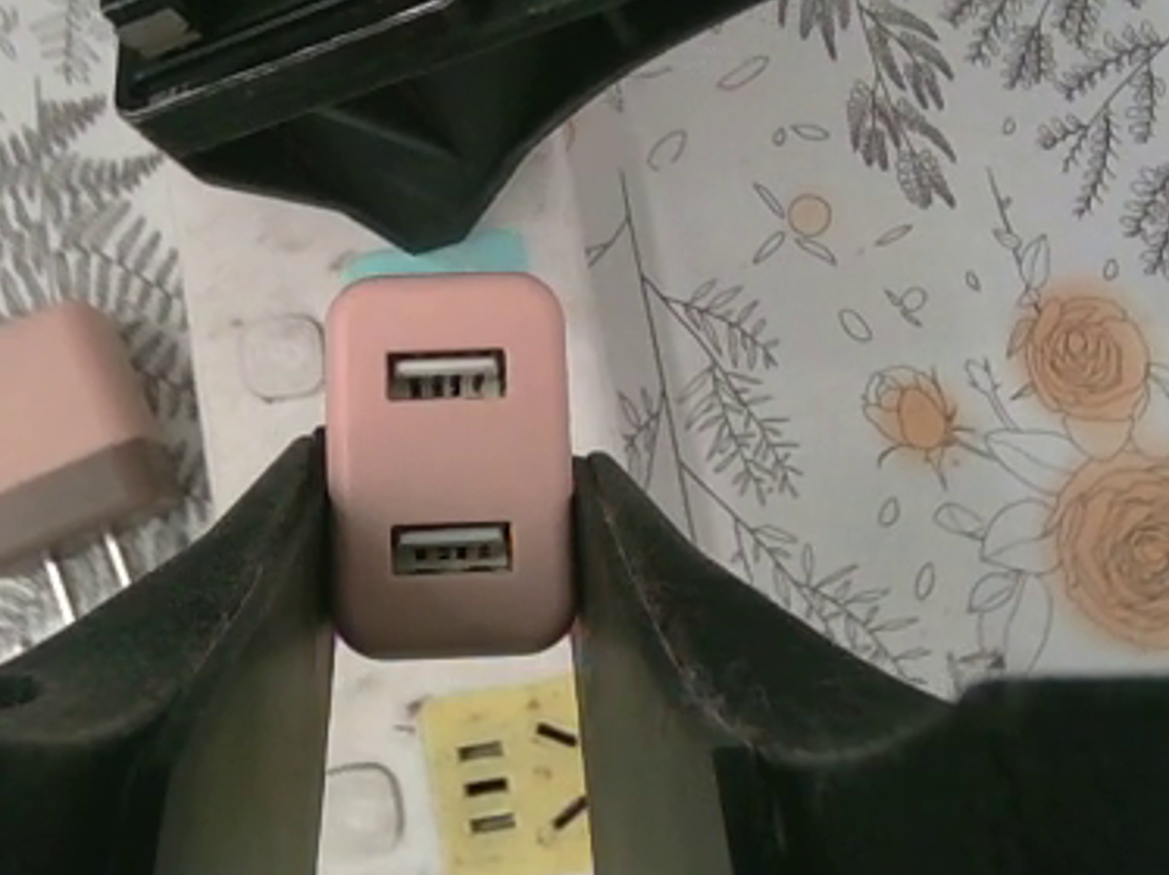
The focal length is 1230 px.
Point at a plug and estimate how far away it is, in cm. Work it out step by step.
Position in the image: (448, 370)
Endpoints: (443, 275), (454, 656)
Apparent size = sqrt((454 - 443)^2 + (656 - 275)^2) = 381 px
Physical size ≈ 3.9 cm
Distance from the camera = focal length * physical size / apparent size = 1230 * 3.9 / 381 = 12.6 cm
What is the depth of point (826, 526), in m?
0.26
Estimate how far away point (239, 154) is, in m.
0.18
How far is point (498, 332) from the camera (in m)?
0.13
